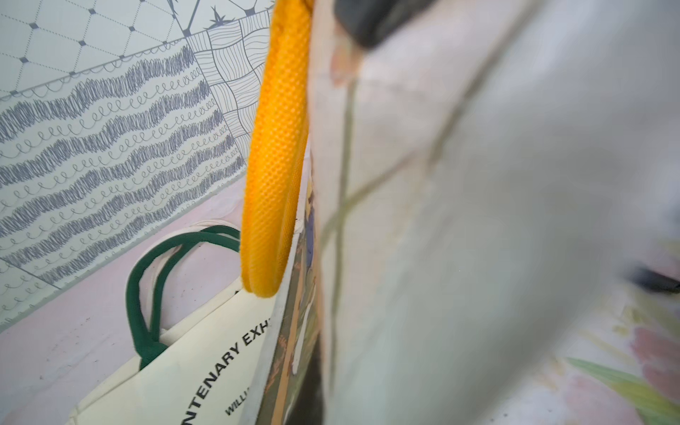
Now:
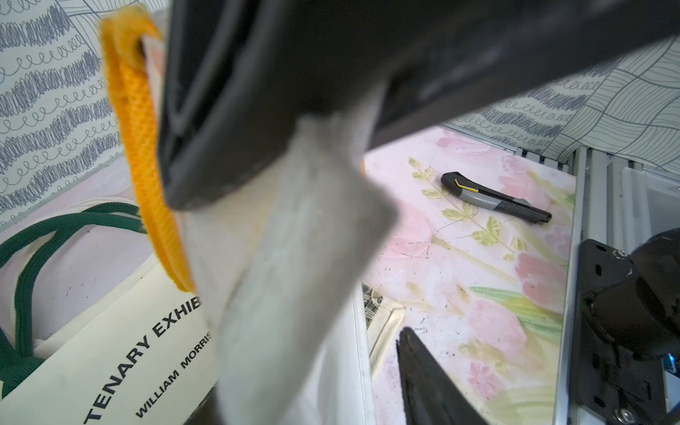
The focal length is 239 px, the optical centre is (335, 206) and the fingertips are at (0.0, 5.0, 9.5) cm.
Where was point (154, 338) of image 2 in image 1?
[243, 346]
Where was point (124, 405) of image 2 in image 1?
[217, 400]
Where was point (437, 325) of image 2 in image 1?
[521, 394]
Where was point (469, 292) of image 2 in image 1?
[564, 362]
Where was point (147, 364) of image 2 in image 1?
[235, 368]
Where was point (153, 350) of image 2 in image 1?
[241, 356]
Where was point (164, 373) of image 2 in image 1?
[248, 380]
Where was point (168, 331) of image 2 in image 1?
[253, 342]
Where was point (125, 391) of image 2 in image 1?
[218, 387]
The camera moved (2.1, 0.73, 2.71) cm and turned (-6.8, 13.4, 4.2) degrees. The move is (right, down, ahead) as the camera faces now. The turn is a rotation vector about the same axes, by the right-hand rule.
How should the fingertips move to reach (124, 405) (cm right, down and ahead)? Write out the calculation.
Match in image 1: (217, 400)
Lens distortion: small
Without the rotation = (217, 400) rotated by (6.8, -13.4, -4.2) degrees = (168, 390)
Shift in x = 168 - 124 = 44 px
Pixels from centre = 168 - 335 = -167 px
Depth = (focal length * move right - pixels from centre * move ahead) / shift = (239 * 2.1 - (-167) * 2.71) / 44 = (501.9 - (-452.57)) / 44 = 954.47 / 44 = 21.7 cm
Right of the camera ≈ -19.2 cm
Down from the camera ≈ 17.0 cm
From the fingertips = (right, down, depth) - fingertips = (-19.2, 17.0, 21.7) - (0.0, 5.0, 9.5) = (-19.2, 12.0, 12.2) cm
Between the fingers? no
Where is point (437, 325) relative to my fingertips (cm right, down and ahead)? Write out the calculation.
Match in image 1: (521, 394)
Lens distortion: small
Without the rotation = (521, 394) rotated by (6.8, -13.4, -4.2) degrees = (444, 322)
Shift in x = 444 - 437 = 7 px, too small to triangulate
Depth ≈ 27.8 cm
Right of the camera ≈ 11.9 cm
Down from the camera ≈ 13.0 cm
From the fingertips = (right, down, depth) - fingertips = (11.9, 13.0, 27.8) - (0.0, 5.0, 9.5) = (11.9, 8.0, 18.3) cm
Between the fingers? no
